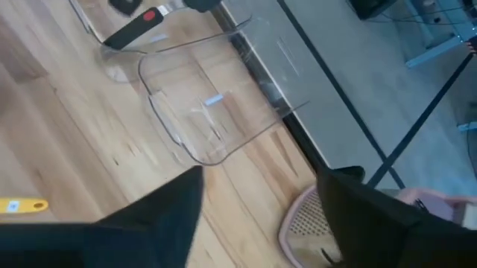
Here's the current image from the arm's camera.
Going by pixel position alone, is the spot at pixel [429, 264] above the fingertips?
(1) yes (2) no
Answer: 2
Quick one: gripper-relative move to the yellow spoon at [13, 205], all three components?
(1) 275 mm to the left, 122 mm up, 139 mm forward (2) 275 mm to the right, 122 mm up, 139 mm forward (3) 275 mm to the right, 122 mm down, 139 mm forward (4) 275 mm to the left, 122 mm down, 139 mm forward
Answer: 4
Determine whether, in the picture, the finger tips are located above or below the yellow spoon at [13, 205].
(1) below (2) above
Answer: 2
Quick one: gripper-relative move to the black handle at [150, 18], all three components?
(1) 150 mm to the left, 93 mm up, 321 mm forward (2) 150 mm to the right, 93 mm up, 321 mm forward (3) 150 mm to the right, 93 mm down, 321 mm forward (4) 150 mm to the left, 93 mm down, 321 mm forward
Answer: 1
